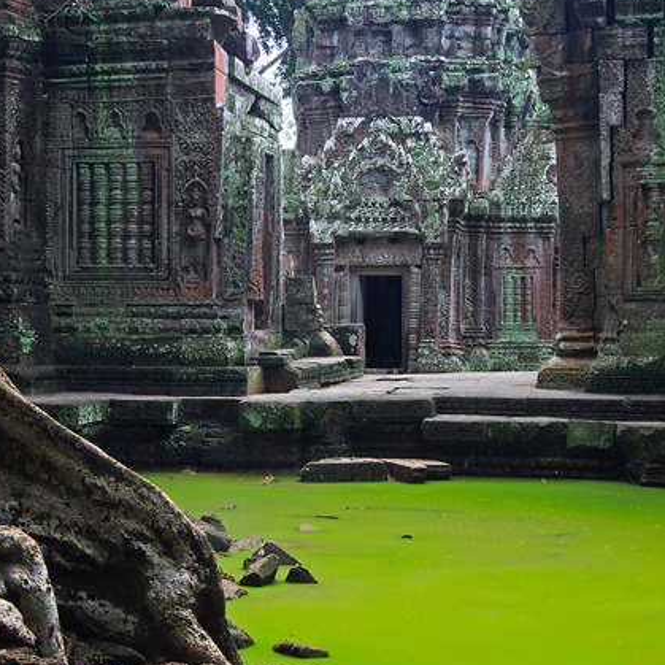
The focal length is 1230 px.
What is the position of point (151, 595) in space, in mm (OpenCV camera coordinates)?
(-499, 727, 3389)

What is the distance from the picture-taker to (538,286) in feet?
63.2

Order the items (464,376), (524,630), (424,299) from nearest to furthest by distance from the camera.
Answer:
(524,630)
(464,376)
(424,299)

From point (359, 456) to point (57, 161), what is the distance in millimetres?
3444

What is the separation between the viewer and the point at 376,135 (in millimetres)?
19175

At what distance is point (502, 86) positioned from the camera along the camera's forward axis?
69.9 ft

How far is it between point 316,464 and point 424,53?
1475cm

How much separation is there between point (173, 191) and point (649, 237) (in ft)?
12.0

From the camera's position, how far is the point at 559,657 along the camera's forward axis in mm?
3639

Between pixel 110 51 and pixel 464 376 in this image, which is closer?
pixel 110 51

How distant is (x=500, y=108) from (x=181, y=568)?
19080 millimetres

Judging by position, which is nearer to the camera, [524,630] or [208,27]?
[524,630]

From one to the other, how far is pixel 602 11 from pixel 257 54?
327cm

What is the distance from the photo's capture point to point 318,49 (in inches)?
895

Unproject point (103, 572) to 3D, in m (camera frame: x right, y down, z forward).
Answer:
(-0.65, 0.68, 3.48)

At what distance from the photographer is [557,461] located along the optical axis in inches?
321

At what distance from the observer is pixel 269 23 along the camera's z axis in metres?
27.4

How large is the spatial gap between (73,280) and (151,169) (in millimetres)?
1071

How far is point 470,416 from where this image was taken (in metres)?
8.59

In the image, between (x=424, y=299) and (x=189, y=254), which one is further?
(x=424, y=299)

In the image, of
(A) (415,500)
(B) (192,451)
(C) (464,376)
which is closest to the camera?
(A) (415,500)

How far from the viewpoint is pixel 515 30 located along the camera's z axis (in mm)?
21910

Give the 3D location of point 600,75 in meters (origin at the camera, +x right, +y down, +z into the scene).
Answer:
(2.09, -2.00, 9.63)
